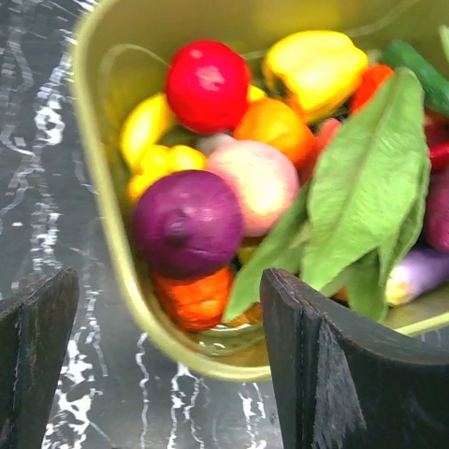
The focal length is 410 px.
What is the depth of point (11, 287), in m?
0.390
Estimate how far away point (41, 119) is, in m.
0.429
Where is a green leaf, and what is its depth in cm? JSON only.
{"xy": [279, 252], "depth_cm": 28.9}
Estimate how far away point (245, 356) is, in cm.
25.7
